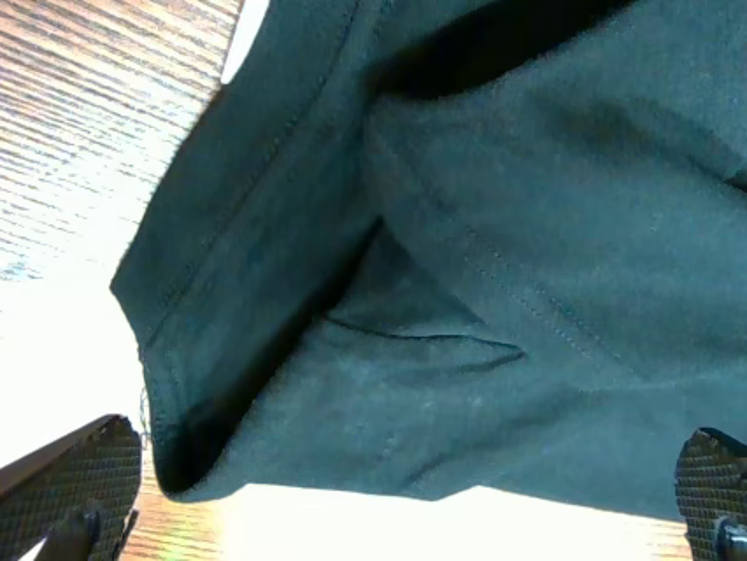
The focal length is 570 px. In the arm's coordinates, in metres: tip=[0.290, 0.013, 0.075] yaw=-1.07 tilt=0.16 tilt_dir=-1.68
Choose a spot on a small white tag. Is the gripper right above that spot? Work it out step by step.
Small white tag: pixel (256, 0)
Spot straight below the gripper: (374, 220)
Error right in the picture ≈ -0.026 m
Error up in the picture ≈ 0.059 m
Picture right, in the arm's axes = (cos(yaw), sin(yaw)) = (cos(-1.07), sin(-1.07)) = (0.480, -0.877)
Picture up, in the arm's axes = (-sin(yaw), cos(yaw)) = (0.877, 0.480)
Move = error right × picture right + error up × picture up = -0.026 × (0.480, -0.877) + 0.059 × (0.877, 0.480) = (0.039, 0.051) m
Goal = tip + move = (0.290, 0.013) + (0.039, 0.051) = (0.329, 0.064) m
Distance to move = √(0.039² + 0.051²) = 0.064 m
Lined up (within 0.02 m)? 0.064 ≥ 0.02, so no
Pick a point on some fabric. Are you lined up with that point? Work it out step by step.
Fabric: pixel (556, 225)
Spot straight below the gripper: (374, 220)
Error right in the picture ≈ 0.050 m
Error up in the picture ≈ 0.002 m
Picture right, in the arm's axes = (cos(yaw), sin(yaw)) = (cos(-1.07), sin(-1.07)) = (0.480, -0.877)
Picture up, in the arm's axes = (-sin(yaw), cos(yaw)) = (0.877, 0.480)
Move = error right × picture right + error up × picture up = 0.050 × (0.480, -0.877) + 0.002 × (0.877, 0.480) = (0.026, -0.043) m
Goal = tip + move = (0.290, 0.013) + (0.026, -0.043) = (0.316, -0.030) m
Distance to move = √(0.026² + (-0.043)²) = 0.050 m
Lined up (within 0.02 m)? 0.050 ≥ 0.02, so no
